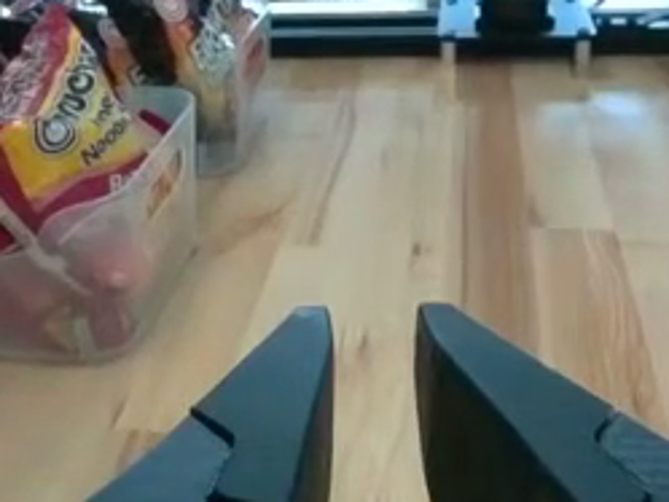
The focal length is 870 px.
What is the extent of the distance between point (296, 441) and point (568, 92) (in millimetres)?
627

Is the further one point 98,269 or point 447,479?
point 98,269

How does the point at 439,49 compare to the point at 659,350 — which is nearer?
the point at 659,350

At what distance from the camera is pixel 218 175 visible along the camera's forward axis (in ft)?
1.821

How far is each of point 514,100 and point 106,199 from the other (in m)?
0.375

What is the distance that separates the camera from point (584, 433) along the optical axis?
7.3 centimetres

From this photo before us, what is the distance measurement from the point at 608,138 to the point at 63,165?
0.368 meters

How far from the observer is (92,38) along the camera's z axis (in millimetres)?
513

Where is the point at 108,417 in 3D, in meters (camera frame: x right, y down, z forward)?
(-0.092, 0.067, 0.354)

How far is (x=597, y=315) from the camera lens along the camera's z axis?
15.92 inches

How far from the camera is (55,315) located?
0.376 metres

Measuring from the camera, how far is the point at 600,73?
690mm

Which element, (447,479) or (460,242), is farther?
(460,242)

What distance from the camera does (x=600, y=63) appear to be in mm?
709

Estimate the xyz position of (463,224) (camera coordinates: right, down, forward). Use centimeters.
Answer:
(7.0, -1.5, 48.3)

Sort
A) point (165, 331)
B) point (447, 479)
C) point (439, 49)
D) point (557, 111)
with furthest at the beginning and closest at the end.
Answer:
point (439, 49), point (557, 111), point (165, 331), point (447, 479)

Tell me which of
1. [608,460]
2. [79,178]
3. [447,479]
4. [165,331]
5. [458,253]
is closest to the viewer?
[608,460]

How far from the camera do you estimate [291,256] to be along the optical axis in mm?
462

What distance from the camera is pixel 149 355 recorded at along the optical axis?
1.279 feet

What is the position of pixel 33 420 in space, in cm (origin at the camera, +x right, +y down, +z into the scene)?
(-12.3, 6.9, 35.4)

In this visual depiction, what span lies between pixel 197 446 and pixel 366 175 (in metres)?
0.481

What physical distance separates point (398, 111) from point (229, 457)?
22.95 inches

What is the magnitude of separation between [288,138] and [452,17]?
9.46 inches
